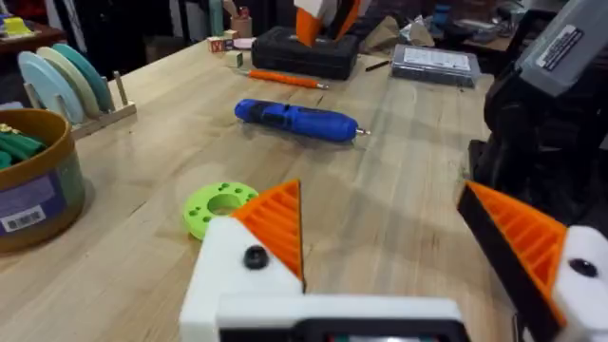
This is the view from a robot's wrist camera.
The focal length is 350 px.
Pick the nearer of point (33, 323) and point (186, 319). -> Between point (33, 323) and point (186, 319), the lens is nearest to point (186, 319).
Find out if point (410, 56) is farther than 40 inches from the camera
Reply YES or NO. -> NO
Say which is nearer to the lens: point (33, 90) or point (301, 22). -> Comparing how far point (33, 90) and point (301, 22) are from the camera, the nearer is point (301, 22).
Is point (165, 127) less than 10 inches out from the lens? Reply YES or NO. -> NO
Please tell me the depth of point (433, 145) as seen from the camera. -> Relative to the camera, point (433, 145) sits at a depth of 22 inches.
